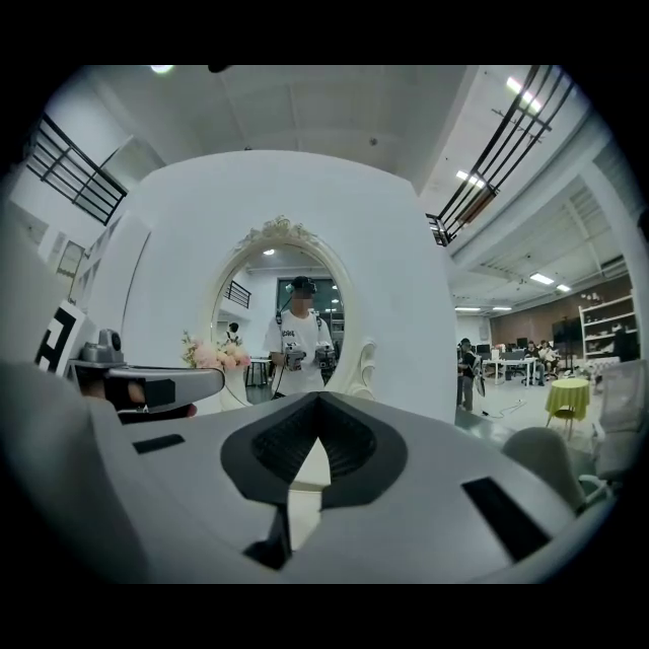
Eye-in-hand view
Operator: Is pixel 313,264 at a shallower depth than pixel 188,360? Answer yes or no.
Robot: No
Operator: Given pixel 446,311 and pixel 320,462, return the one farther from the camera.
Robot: Looks like pixel 446,311.
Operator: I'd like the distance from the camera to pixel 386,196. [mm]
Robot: I'd say 552 mm.
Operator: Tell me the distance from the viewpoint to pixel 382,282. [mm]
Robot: 471 mm or so.
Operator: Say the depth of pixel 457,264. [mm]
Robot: Close to 1938 mm.
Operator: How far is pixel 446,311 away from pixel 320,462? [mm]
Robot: Estimated: 626 mm.
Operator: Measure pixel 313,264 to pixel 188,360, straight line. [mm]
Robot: They're about 478 mm apart.
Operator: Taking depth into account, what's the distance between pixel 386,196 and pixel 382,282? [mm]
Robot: About 459 mm, straight-line.
